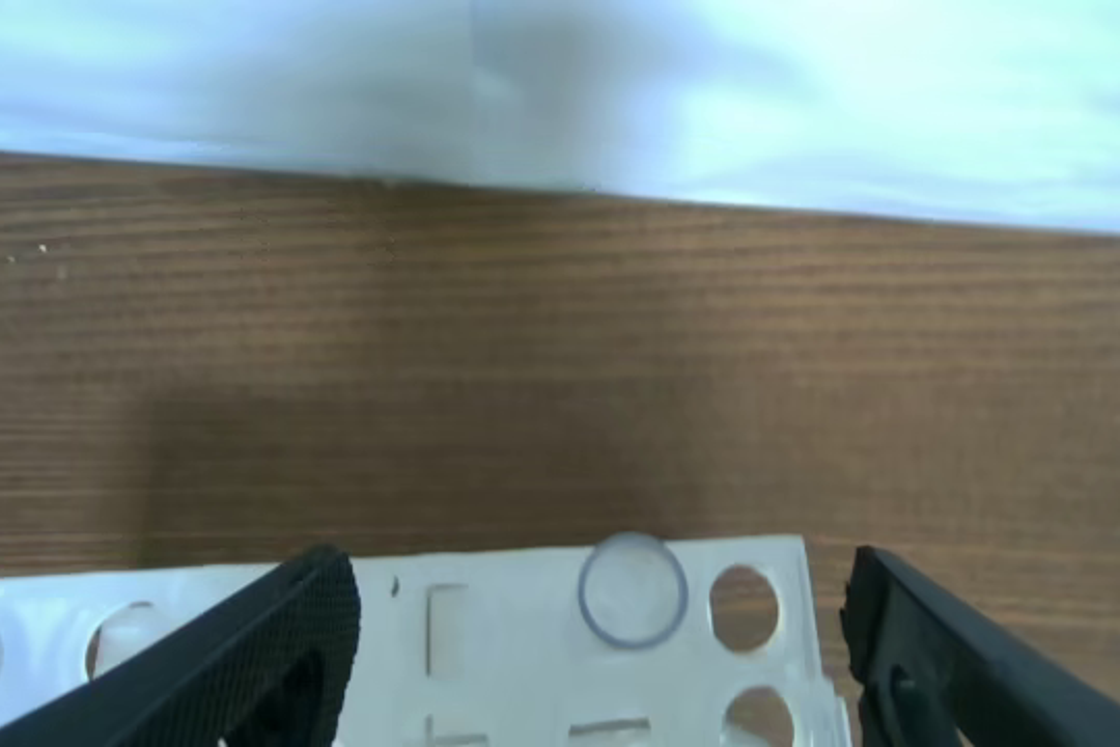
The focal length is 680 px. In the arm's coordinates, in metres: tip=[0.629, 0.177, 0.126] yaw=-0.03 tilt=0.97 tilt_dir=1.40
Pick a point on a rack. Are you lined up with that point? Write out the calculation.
Rack: at (561, 621)
Going straight down, the gripper lands at: (576, 593)
Gap right in the image: about -0.003 m
Gap up in the image: about -0.006 m
Image right, in the arm's axes = (cos(yaw), sin(yaw)) = (cos(-0.03), sin(-0.03)) = (1.000, -0.030)
Image up, in the arm's axes = (-sin(yaw), cos(yaw)) = (0.030, 1.000)
Move = gap right * image right + gap up * image up = -0.003 * (1.000, -0.030) + (-0.006) * (0.030, 1.000) = (-0.003, -0.006) m
Target = tip + move = (0.629, 0.177) + (-0.003, -0.006) = (0.626, 0.171) m
Distance to move = sqrt((-0.003)^2 + (-0.006)^2) = 0.007 m
Lined up (within 0.02 m)? 0.007 < 0.02, so yes
